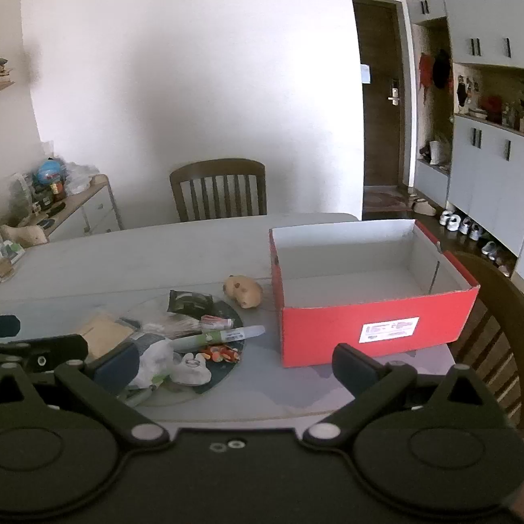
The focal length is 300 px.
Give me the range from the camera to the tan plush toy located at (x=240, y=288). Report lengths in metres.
0.483 metres from the camera.
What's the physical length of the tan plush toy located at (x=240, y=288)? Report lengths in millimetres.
It measures roughly 69 millimetres.
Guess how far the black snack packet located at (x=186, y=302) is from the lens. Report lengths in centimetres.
The camera is 48.7 centimetres from the black snack packet located at (x=186, y=302).
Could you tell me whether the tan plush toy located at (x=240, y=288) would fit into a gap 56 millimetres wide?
yes
